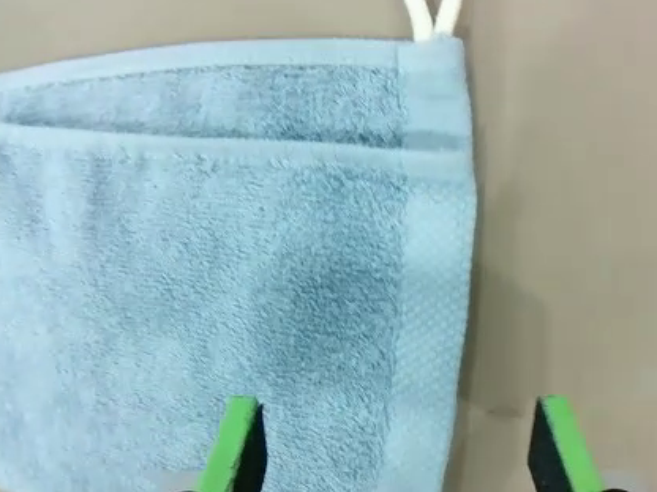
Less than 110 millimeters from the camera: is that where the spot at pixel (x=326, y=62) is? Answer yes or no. No.
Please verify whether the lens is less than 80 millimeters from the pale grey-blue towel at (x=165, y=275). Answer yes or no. No.
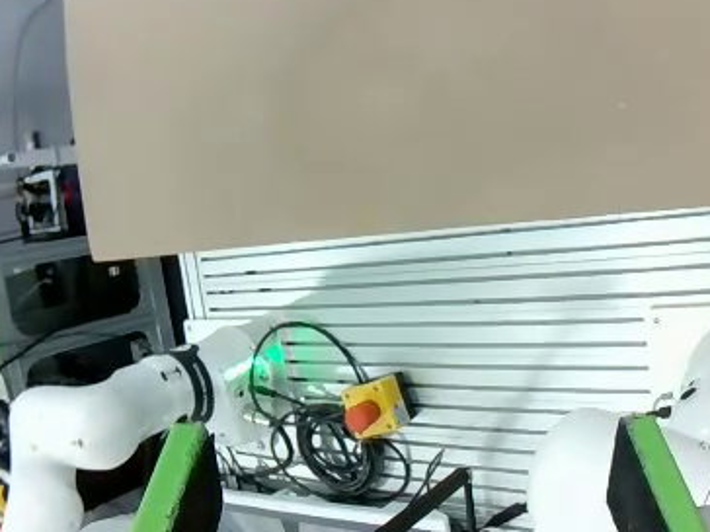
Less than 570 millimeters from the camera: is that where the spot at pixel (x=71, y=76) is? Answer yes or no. No.
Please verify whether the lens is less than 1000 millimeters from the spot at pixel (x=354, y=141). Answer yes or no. Yes.
